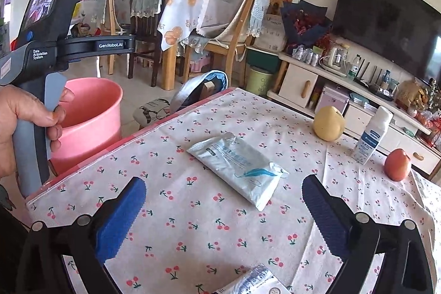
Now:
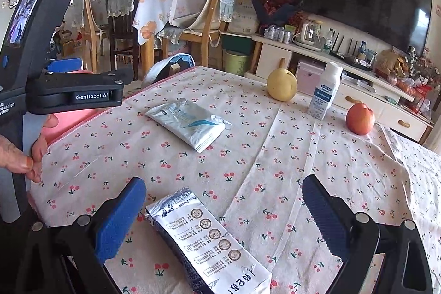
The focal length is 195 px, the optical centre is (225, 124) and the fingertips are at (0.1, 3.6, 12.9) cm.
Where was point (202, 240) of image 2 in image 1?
out of view
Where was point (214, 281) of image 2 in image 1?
out of view
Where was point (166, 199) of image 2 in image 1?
[242, 283]
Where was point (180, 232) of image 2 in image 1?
out of view
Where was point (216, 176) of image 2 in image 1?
[280, 239]
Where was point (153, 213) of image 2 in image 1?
out of view
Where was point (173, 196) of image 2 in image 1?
[249, 277]
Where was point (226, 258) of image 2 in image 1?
out of view
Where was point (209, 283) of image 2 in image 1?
out of view
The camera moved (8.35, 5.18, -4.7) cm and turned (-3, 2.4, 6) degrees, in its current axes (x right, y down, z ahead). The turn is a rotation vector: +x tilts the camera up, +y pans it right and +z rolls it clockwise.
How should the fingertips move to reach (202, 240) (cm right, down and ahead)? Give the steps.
Same point in image 1: out of view, so can't triangulate
Estimated depth ~ 15.7 cm
Right of the camera ~ -2.2 cm
Down from the camera ~ 10.8 cm
Offset = (right, down, depth) - fingertips = (-2.2, 10.8, 15.7) - (0.1, 3.6, 12.9) = (-2.3, 7.2, 2.8) cm
Between the fingers? no
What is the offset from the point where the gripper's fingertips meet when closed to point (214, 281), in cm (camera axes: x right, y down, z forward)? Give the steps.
Same point in image 1: out of view, so can't triangulate
Estimated depth ~ 12.2 cm
Right of the camera ~ -1.0 cm
Down from the camera ~ 13.0 cm
Offset = (right, down, depth) - fingertips = (-1.0, 13.0, 12.2) - (0.1, 3.6, 12.9) = (-1.1, 9.4, -0.7) cm
Between the fingers? no
